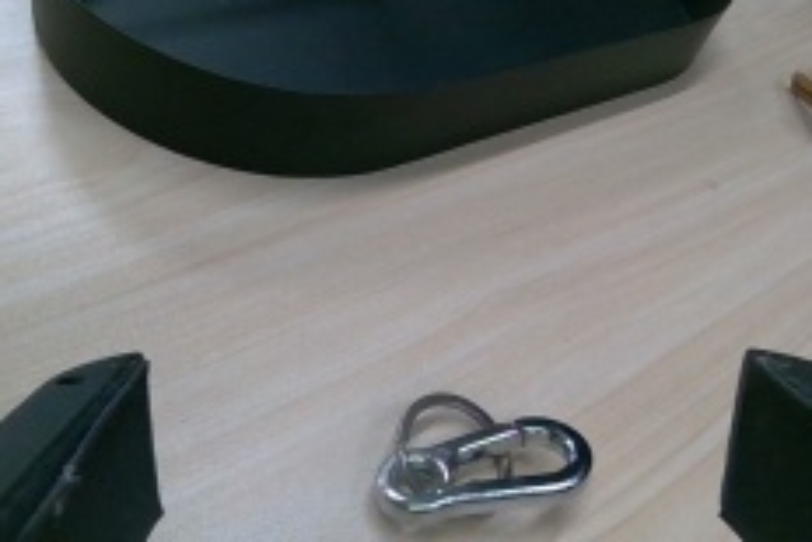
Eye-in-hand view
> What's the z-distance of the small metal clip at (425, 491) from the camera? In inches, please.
~6in.
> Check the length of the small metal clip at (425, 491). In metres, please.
~0.05m.
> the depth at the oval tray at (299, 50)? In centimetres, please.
~26cm.
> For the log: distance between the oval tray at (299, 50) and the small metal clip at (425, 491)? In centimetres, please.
~17cm.
